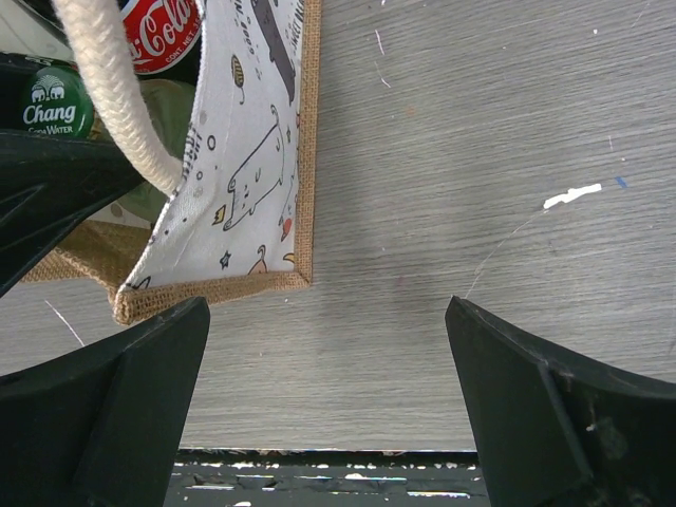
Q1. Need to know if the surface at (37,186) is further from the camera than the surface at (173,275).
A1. No

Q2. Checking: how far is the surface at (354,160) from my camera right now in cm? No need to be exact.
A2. 27 centimeters

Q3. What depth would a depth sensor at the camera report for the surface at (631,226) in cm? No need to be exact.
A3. 23 centimeters

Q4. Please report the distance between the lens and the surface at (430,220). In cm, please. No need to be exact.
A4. 26 centimeters

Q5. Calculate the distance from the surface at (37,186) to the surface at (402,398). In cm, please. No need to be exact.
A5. 23 centimeters

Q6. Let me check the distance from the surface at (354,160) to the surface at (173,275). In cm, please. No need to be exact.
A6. 15 centimeters

